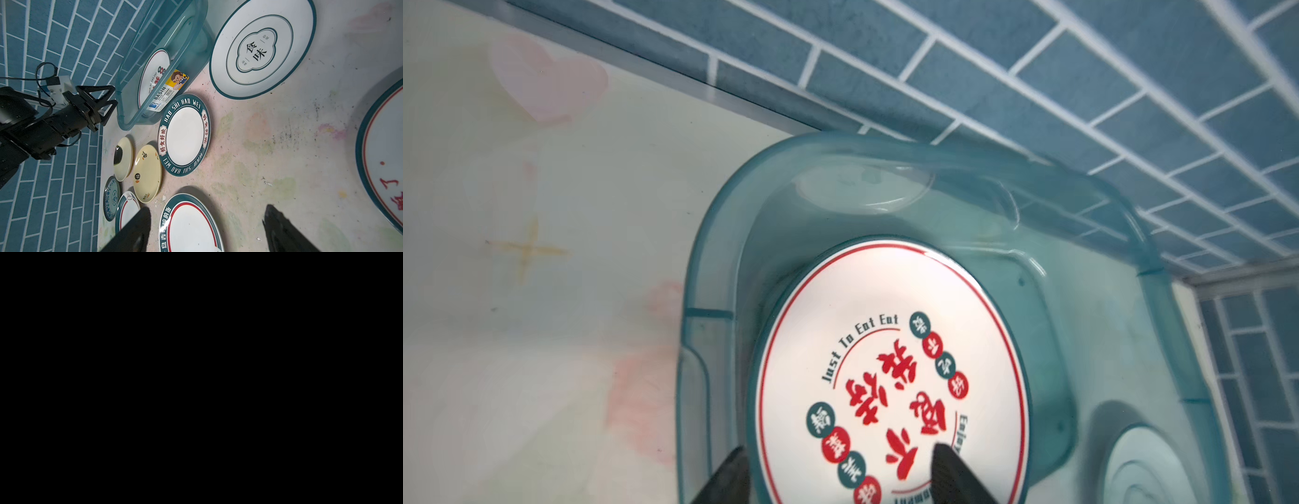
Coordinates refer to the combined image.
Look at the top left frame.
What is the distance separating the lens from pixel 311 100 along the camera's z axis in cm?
19.9

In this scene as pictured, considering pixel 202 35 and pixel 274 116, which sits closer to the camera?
pixel 274 116

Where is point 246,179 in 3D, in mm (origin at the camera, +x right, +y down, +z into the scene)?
(74, 79, 242)

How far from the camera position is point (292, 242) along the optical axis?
64 millimetres

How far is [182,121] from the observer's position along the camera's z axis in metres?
0.372

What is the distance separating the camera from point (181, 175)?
321mm

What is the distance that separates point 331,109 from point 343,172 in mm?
75

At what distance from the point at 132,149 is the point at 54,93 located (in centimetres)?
26.1

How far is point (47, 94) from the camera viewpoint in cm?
29.8

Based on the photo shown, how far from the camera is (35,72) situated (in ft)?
1.065

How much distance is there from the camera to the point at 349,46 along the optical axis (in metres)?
0.181

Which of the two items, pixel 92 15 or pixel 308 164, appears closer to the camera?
pixel 308 164

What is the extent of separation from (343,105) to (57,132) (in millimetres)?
515

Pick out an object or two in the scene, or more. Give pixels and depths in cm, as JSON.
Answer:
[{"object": "teal patterned plate", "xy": [111, 197], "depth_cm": 58.0}]

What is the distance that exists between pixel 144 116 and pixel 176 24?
1.017ft

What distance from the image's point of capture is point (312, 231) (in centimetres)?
17.8

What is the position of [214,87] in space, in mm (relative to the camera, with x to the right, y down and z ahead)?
(26, -92, 322)

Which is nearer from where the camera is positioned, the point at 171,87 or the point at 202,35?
the point at 202,35
